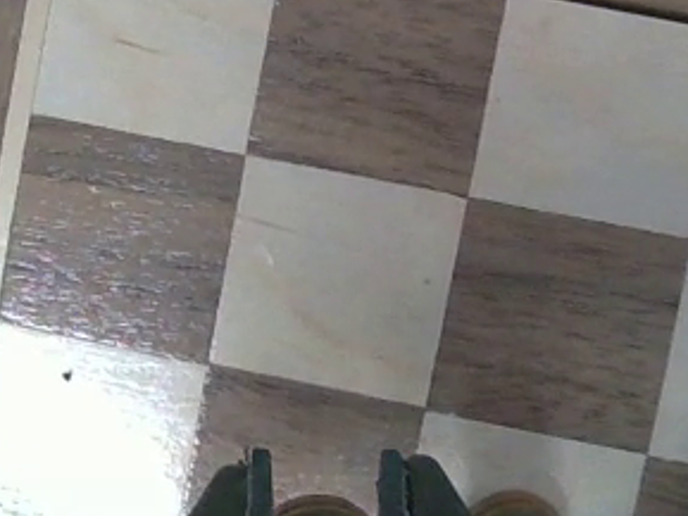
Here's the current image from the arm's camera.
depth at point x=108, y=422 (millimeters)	132
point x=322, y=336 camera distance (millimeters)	130
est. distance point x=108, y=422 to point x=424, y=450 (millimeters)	44
